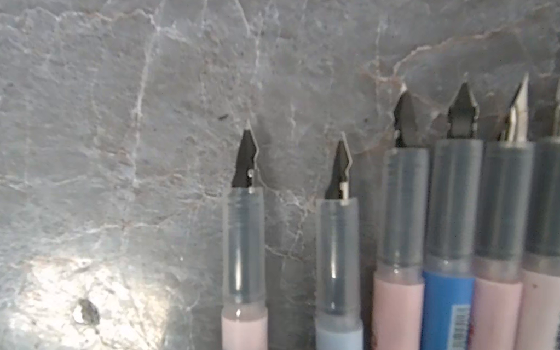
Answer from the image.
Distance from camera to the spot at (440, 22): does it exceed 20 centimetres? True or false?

false

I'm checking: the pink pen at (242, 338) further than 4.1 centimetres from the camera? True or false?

true

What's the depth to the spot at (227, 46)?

9.8 centimetres

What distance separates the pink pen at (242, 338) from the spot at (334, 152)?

5.0 centimetres

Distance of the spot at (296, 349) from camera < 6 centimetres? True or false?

false

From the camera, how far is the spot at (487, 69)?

10.3 centimetres

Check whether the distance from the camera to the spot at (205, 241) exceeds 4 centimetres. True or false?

true

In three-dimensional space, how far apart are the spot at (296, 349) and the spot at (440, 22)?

8.8 centimetres

